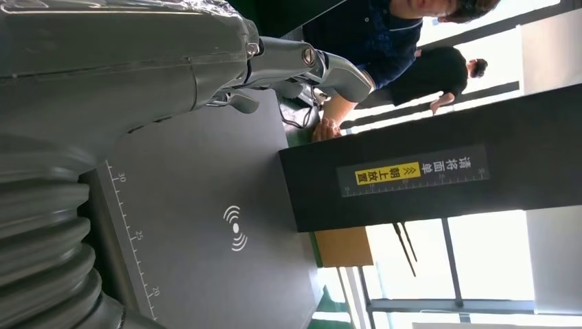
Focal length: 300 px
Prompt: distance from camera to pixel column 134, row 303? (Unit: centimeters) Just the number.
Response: 22.7

